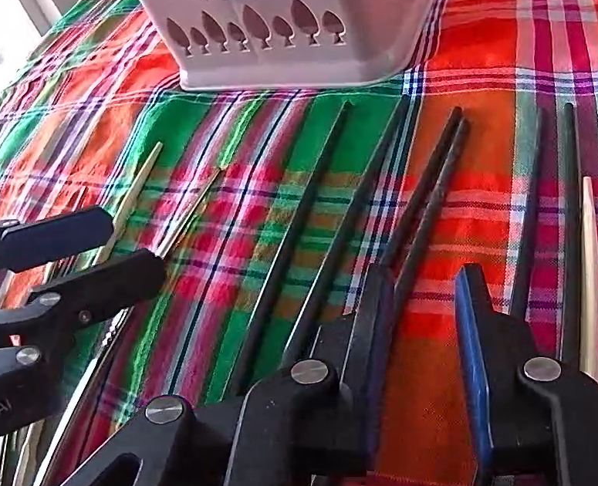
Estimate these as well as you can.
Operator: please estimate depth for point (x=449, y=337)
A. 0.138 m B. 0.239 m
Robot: A
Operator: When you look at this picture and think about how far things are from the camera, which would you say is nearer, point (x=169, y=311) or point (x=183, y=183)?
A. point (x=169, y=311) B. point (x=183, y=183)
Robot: A
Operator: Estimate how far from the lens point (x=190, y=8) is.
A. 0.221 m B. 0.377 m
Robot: A
